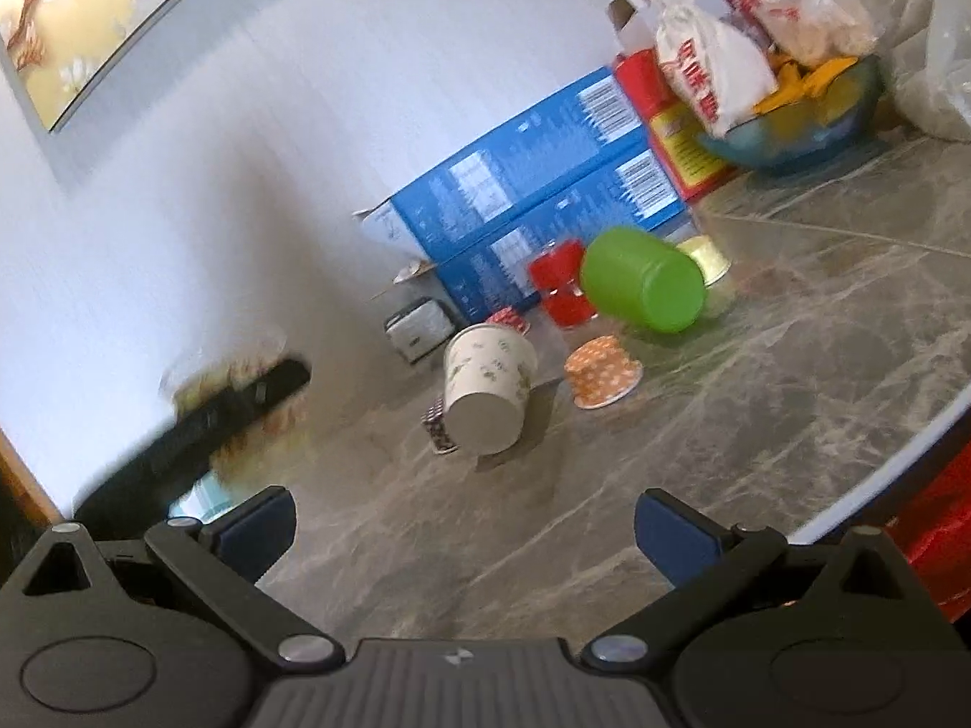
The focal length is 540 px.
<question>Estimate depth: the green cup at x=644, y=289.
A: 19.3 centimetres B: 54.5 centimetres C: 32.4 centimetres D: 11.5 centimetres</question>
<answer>C</answer>
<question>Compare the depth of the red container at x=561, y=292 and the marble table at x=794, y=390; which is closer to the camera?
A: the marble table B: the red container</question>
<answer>A</answer>
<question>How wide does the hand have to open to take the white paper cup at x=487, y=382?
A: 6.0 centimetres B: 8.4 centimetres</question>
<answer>A</answer>
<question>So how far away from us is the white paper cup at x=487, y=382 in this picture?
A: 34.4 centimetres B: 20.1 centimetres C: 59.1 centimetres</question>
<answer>A</answer>
